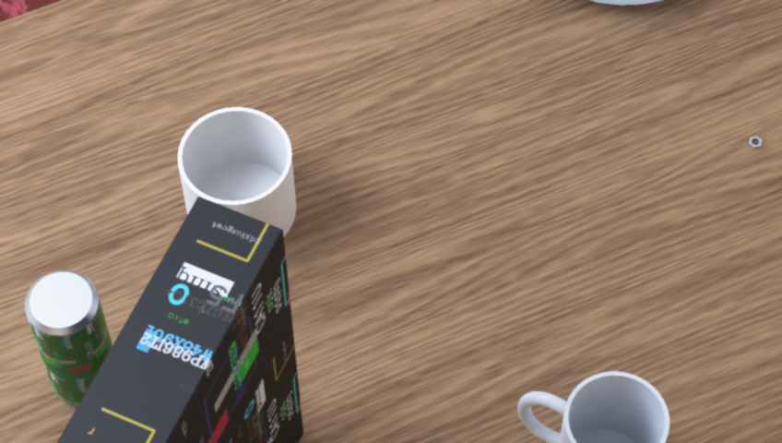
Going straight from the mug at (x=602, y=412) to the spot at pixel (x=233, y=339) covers 0.37 m.
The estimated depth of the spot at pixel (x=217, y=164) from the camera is 1.62 m.
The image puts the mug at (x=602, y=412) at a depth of 1.48 m.
